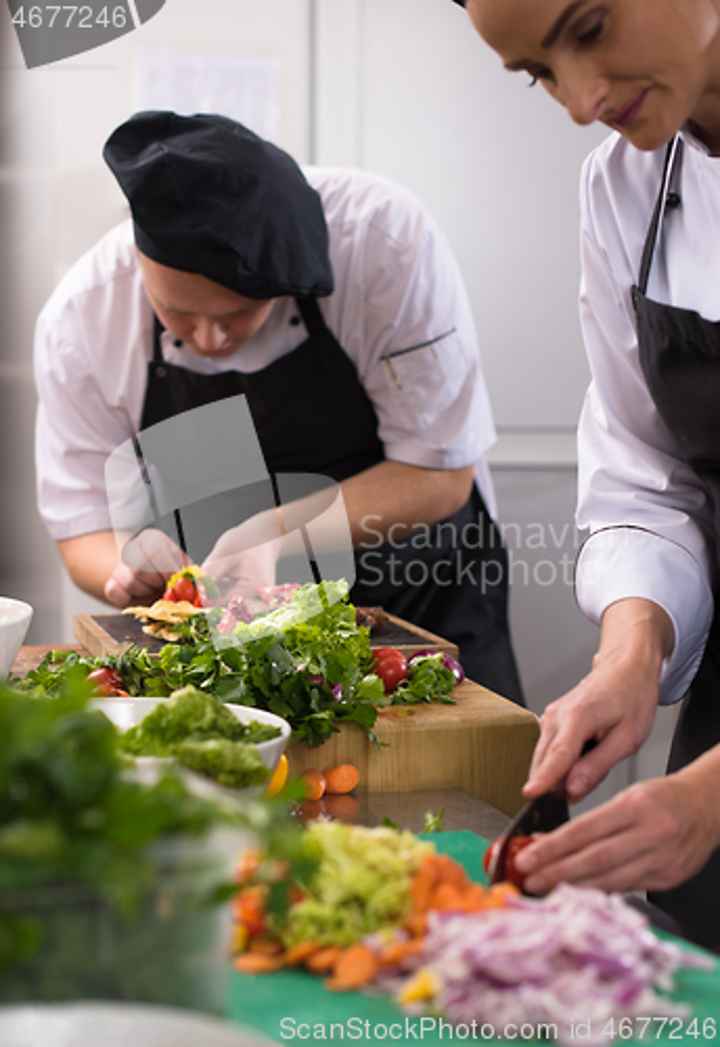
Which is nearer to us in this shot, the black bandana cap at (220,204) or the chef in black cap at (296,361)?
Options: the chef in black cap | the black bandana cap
the black bandana cap
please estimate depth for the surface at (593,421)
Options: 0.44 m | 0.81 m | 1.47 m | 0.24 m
1.47 m
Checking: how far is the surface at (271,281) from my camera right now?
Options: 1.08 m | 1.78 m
1.78 m
